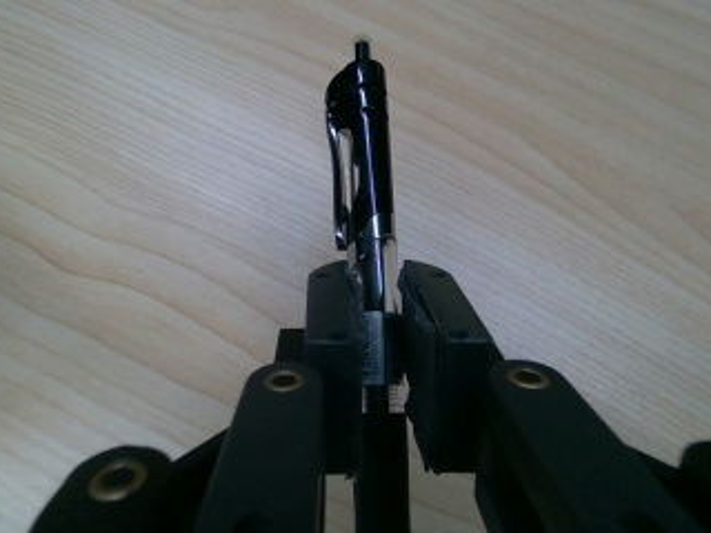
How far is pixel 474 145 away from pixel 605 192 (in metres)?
0.051

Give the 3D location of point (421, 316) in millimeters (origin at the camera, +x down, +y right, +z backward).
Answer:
(9, 11, -85)

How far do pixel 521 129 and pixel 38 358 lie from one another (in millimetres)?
185

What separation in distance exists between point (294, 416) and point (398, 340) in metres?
0.036

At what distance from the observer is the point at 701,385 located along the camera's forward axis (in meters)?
0.157

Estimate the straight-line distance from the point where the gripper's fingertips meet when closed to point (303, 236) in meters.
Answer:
0.058

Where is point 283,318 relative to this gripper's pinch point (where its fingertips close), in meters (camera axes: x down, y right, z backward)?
(0.010, -0.027, -0.040)

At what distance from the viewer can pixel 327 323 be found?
80 mm

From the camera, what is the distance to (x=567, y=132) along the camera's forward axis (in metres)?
0.190

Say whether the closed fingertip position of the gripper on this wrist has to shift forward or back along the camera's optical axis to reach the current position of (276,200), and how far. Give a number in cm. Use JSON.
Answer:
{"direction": "forward", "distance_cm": 5.6}

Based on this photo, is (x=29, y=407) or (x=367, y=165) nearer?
(x=367, y=165)

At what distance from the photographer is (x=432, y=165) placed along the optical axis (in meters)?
0.179

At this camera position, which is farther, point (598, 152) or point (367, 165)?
point (598, 152)

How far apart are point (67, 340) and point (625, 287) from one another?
18.2cm

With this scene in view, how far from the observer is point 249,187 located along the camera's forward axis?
169 millimetres

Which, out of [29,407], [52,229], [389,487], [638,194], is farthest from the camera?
[638,194]

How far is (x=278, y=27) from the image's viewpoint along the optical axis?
0.649 feet

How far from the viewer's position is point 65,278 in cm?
15.1

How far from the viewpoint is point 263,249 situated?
16.1 cm

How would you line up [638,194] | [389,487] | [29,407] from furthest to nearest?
[638,194]
[29,407]
[389,487]

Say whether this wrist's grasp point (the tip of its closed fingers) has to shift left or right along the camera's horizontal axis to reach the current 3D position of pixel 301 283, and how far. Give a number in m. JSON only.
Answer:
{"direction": "left", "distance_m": 0.022}

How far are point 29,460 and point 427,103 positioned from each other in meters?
0.178

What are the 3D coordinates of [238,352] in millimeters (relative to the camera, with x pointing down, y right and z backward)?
(26, -36, -148)

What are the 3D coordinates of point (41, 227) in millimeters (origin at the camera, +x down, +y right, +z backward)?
(-13, -106, -157)

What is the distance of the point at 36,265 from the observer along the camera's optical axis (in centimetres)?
15.2

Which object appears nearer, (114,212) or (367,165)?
(367,165)
